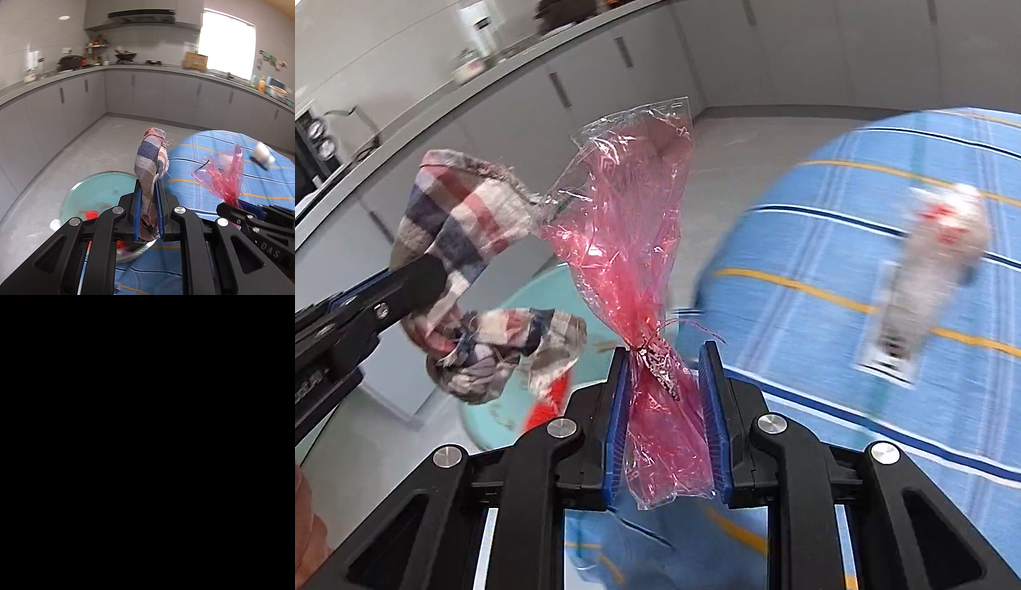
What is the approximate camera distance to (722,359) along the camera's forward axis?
23.1cm

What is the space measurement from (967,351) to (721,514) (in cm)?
17.4

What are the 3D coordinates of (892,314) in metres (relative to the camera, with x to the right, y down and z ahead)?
(0.151, 0.016, 0.211)

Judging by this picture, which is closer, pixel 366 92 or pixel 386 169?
pixel 386 169

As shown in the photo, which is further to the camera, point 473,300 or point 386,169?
point 473,300

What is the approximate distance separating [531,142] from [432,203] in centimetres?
119.6

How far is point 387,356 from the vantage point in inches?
37.55

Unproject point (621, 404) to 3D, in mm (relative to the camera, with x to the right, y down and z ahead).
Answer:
(-9, 28, 93)

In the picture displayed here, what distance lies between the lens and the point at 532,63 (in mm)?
1071

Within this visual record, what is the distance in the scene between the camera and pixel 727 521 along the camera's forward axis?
165 mm

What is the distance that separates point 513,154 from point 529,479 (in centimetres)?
127.3

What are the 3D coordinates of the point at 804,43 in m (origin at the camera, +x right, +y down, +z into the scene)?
(0.653, -1.087, 1.303)

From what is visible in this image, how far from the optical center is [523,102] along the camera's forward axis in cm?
110.3

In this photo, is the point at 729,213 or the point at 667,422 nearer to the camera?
the point at 667,422

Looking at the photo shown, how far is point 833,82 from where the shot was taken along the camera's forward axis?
137.4 centimetres

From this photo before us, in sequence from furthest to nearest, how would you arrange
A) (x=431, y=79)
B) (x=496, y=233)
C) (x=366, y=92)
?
(x=431, y=79) > (x=366, y=92) > (x=496, y=233)

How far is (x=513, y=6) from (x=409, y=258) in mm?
1999

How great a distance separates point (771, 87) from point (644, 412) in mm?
1884

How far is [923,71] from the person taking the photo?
1.065m

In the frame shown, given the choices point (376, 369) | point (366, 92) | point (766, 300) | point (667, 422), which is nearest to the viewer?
point (667, 422)

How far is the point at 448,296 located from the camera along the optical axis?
14.1cm

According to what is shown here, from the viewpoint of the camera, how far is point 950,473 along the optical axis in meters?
0.134

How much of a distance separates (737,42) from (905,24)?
813 mm
